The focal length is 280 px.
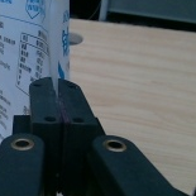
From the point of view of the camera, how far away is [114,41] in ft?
1.471

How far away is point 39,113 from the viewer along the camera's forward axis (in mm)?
84

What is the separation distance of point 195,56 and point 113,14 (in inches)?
53.27

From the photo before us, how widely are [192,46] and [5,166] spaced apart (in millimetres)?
436

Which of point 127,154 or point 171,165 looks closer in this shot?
point 127,154

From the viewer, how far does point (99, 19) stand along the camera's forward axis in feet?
5.451

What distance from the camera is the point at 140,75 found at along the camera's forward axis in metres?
0.373

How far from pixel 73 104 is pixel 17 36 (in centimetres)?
5.7

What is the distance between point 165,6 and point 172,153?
143.4 centimetres

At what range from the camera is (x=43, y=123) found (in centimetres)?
7.9

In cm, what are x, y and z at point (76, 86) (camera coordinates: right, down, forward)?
(-0.9, -0.5, 11.1)

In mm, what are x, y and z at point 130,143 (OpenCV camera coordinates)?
(8, 12, 79)

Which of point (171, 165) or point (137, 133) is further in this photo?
point (137, 133)

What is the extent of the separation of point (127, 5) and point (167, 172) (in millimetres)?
1488

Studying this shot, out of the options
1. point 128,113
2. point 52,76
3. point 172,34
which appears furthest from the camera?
point 172,34

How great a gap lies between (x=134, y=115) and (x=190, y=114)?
5.8 cm

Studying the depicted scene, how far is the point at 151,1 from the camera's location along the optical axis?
5.182 feet

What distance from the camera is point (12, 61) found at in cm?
13.4

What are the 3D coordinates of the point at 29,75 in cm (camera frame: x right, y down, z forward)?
(-3.3, -1.1, 12.9)

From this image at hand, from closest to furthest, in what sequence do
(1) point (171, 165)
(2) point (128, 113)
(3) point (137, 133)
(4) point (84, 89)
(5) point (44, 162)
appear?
(5) point (44, 162) → (1) point (171, 165) → (3) point (137, 133) → (2) point (128, 113) → (4) point (84, 89)

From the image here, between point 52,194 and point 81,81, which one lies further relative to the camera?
point 81,81

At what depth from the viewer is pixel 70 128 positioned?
0.080 meters

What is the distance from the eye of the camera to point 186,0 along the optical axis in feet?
5.045
